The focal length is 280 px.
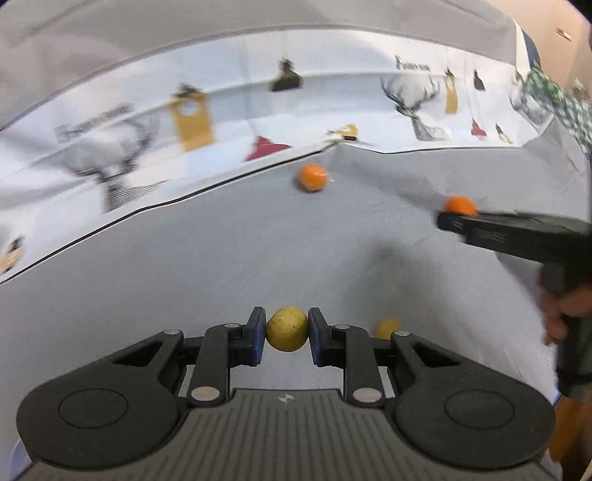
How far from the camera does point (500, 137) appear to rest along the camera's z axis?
0.60 m

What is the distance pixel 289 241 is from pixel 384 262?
12.2 cm

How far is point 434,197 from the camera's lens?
37.9 centimetres

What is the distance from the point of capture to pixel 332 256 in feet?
1.08

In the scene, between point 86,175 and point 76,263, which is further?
point 86,175

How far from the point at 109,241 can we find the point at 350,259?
12.64 inches

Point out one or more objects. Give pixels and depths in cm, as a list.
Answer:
- small yellow fruit (286, 329): 12.4 cm
- grey table (222, 252): 32.4 cm

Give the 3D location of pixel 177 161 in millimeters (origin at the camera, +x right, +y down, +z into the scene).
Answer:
(-181, -140, 409)

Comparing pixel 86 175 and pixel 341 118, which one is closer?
pixel 86 175

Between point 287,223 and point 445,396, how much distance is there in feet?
1.02

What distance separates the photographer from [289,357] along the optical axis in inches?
10.09

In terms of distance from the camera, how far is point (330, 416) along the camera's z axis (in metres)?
0.05

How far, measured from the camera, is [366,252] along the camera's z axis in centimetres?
33.5

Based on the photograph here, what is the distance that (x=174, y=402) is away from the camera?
5.4cm

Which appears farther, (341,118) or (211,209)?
(341,118)

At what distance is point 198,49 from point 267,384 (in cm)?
45.2

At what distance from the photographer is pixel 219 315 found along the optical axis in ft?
0.91

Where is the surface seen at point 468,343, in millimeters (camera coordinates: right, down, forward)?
(215, 114, 264)
